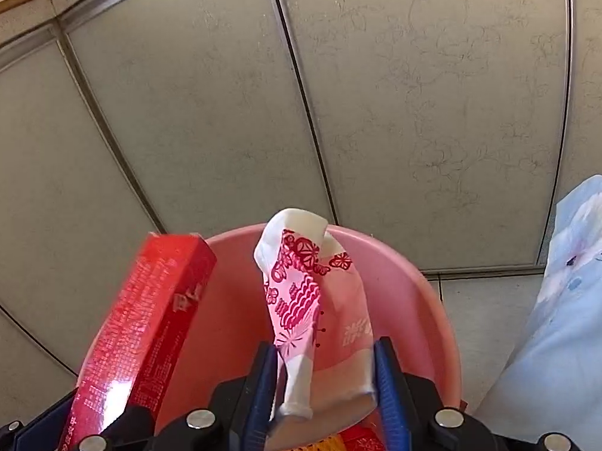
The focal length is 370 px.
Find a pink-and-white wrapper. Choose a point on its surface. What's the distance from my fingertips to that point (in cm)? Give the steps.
Where the fingertips would meet: pixel (326, 356), depth: about 12.9 cm
Pink-and-white wrapper: pixel (314, 290), depth: about 11.9 cm
Forward = object depth - fingertip depth = 11.9 - 12.9 = -1.0 cm
Right of the fingertips: about -0.4 cm
Down from the fingertips: about -2.5 cm
Distance = sqrt(forward^2 + right^2 + down^2) = sqrt((-1.0)^2 + (-0.4)^2 + (-2.5)^2) = 2.7 cm
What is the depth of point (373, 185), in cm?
59.3
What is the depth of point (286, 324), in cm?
12.4
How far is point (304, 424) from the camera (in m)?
0.111
